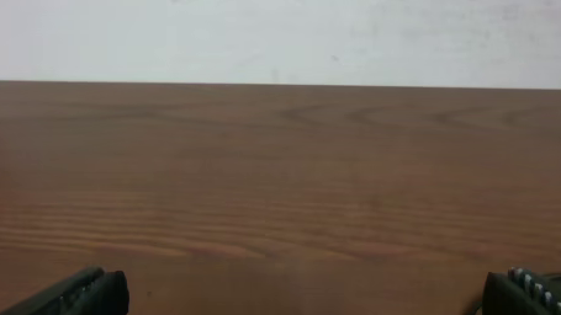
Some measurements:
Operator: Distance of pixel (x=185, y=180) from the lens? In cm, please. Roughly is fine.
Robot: 41cm
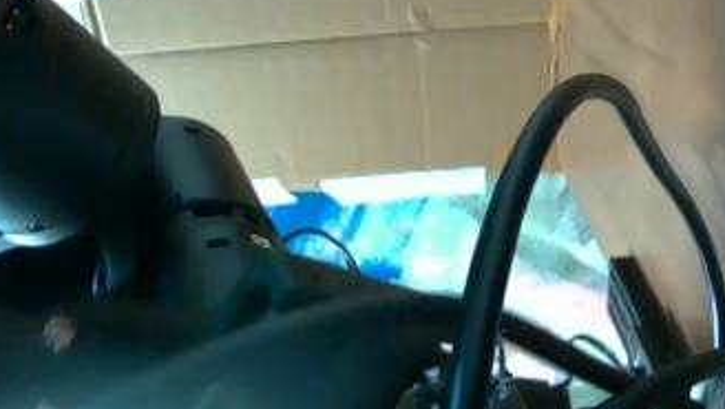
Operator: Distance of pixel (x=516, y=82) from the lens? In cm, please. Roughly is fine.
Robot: 95cm
